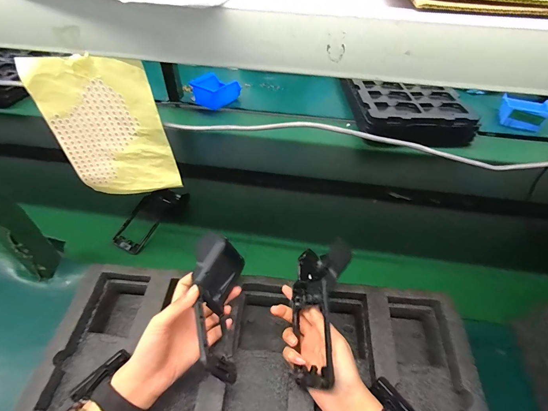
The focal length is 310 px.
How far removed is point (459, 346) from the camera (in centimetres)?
43.7

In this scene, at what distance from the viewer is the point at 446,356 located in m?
0.45

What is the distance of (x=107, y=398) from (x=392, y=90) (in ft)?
3.60

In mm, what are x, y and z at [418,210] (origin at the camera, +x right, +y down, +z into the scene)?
(353, 12, 753)

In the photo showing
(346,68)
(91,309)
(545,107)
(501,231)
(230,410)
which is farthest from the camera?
(545,107)

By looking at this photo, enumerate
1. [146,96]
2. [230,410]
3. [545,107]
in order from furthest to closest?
[545,107]
[230,410]
[146,96]

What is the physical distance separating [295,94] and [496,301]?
0.95 metres

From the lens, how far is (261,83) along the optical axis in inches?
46.21

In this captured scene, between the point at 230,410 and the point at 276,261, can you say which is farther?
the point at 276,261

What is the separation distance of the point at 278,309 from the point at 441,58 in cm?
34.4

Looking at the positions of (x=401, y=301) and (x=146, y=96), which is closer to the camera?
(x=146, y=96)

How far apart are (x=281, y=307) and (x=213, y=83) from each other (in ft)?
2.85

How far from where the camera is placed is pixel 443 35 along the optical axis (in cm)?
23.9

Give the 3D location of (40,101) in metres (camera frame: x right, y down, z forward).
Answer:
(-0.243, -0.109, 0.319)

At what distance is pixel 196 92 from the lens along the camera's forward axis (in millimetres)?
1003

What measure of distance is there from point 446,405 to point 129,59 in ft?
1.85

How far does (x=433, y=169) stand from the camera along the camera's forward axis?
85.7 cm

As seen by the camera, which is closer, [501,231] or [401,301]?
[401,301]

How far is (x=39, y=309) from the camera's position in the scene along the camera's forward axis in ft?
1.78

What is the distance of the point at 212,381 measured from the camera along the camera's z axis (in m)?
0.40

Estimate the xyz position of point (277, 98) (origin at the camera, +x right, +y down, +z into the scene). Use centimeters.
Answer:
(1.6, -42.4, 121.0)

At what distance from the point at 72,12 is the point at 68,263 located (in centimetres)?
49.8

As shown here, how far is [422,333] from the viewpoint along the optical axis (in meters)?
0.53
